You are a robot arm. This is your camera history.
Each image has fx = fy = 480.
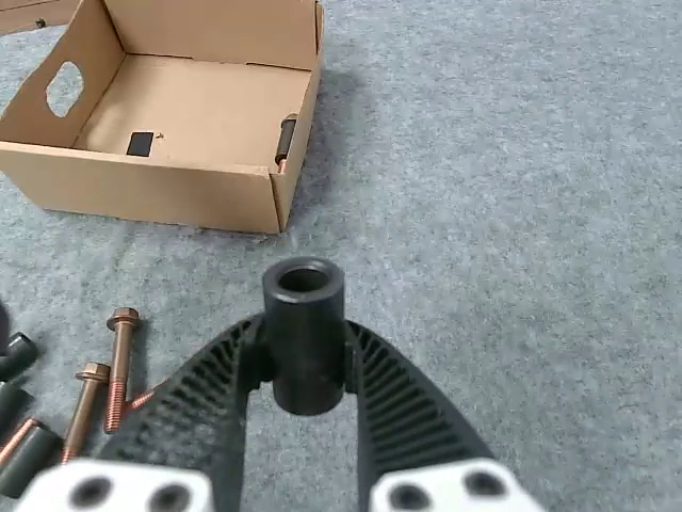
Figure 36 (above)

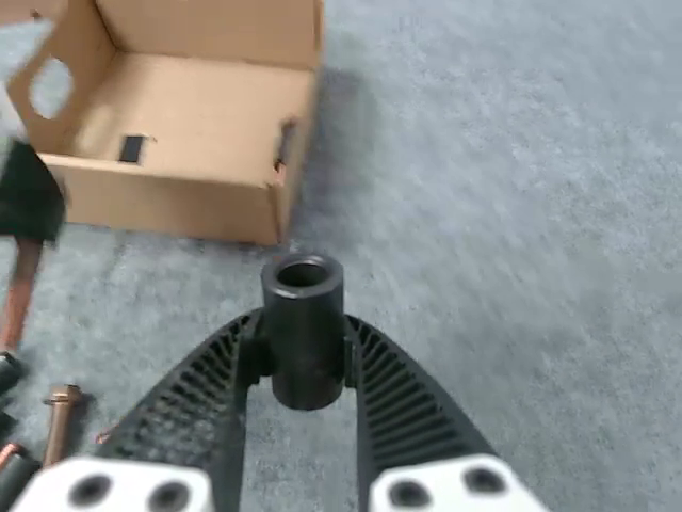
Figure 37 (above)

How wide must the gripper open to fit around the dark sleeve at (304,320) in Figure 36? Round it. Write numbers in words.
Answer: two centimetres
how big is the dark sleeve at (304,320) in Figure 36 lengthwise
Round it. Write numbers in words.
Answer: four centimetres
